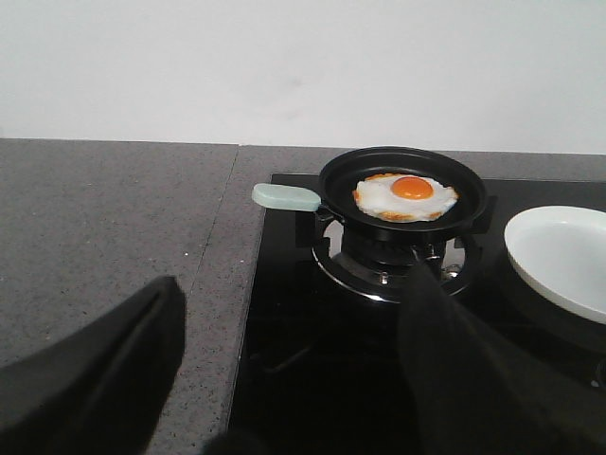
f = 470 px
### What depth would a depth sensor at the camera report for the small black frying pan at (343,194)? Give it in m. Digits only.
0.489

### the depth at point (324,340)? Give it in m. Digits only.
0.407

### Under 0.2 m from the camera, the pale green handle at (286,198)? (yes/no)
no

